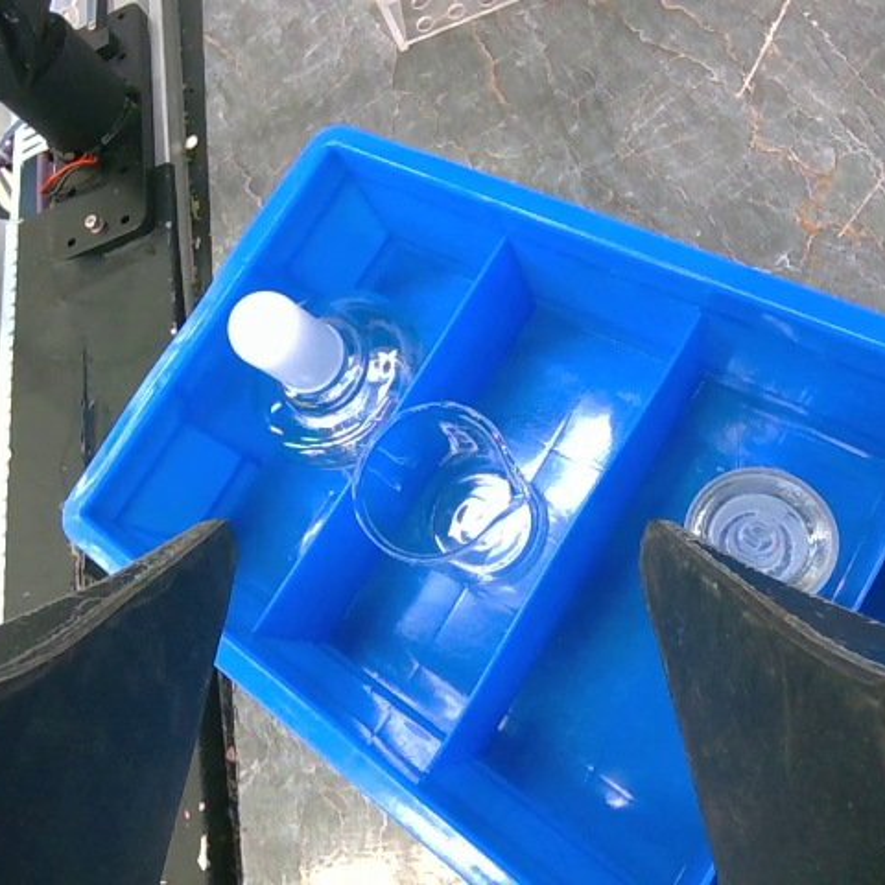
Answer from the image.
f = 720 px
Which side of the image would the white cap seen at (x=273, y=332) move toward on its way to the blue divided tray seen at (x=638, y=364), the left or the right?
right
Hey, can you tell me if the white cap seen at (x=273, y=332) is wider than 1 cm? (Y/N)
Y
